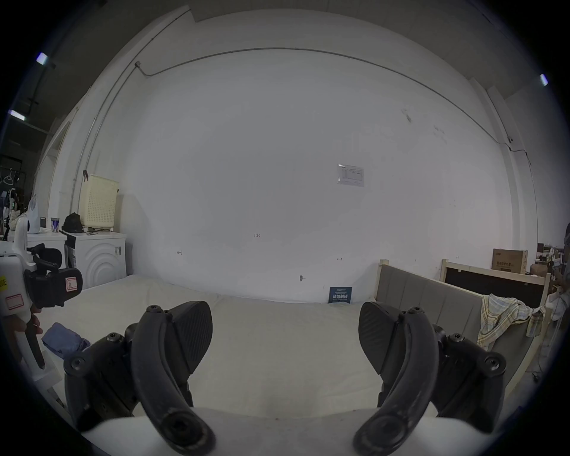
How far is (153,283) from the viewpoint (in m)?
0.997

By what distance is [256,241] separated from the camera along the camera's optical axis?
1188mm

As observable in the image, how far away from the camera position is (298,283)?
46.34 inches

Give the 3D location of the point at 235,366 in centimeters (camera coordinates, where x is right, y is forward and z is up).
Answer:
(-17.5, 44.9, -49.1)

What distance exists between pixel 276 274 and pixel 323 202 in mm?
622

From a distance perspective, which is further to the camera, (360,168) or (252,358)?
(360,168)

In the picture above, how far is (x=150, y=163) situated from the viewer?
1.214 m

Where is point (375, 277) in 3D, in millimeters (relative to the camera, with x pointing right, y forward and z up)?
(714, 1176, -388)

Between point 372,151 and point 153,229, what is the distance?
6.589 feet

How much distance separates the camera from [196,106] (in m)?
1.217

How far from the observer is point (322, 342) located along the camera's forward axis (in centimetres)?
63.7

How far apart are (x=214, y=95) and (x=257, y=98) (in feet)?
1.515

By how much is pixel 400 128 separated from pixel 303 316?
1846 millimetres

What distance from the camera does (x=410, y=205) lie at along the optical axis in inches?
47.04

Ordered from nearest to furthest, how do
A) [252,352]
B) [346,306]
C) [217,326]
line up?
[252,352], [217,326], [346,306]

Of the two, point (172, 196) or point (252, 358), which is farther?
point (172, 196)

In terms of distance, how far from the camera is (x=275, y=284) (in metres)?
1.176

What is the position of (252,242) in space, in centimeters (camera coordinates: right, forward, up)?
(-23.0, 118.8, -10.3)

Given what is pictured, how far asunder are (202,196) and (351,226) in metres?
1.168

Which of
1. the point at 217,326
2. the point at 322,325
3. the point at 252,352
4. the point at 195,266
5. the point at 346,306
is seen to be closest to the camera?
the point at 252,352

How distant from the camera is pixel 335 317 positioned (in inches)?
35.35

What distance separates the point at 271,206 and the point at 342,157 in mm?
685

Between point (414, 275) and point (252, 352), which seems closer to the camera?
point (252, 352)
